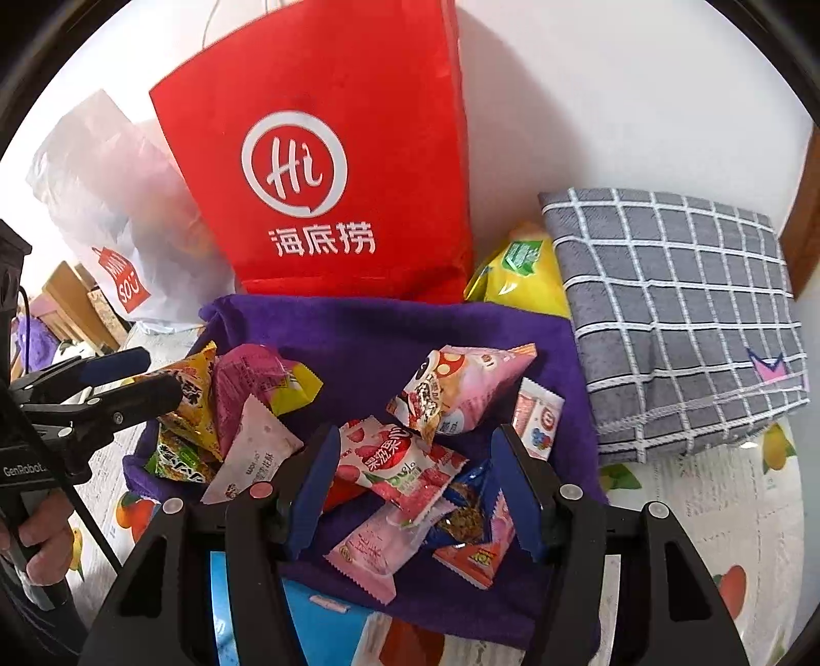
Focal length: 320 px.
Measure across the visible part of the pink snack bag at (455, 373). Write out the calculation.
Real span ≈ 4.6 cm
Opposite edges: (431, 352), (489, 403)
Span in the image = √((489 − 431)² + (403 − 352)²) = 77 px
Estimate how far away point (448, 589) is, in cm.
14.2
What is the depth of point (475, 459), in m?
0.18
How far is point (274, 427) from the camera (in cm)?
19.1
